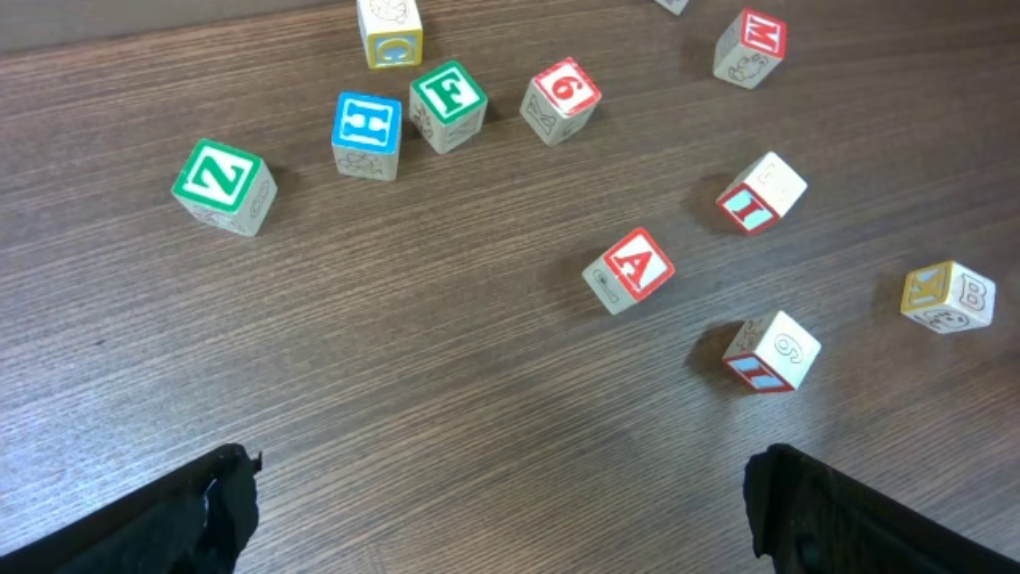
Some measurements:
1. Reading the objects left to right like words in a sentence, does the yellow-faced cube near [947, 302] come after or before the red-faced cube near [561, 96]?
after
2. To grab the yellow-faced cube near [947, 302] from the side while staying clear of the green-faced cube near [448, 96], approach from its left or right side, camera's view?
right
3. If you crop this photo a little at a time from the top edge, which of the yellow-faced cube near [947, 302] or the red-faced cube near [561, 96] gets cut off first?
the red-faced cube
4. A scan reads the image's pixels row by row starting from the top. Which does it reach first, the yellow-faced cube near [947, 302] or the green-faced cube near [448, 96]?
the green-faced cube
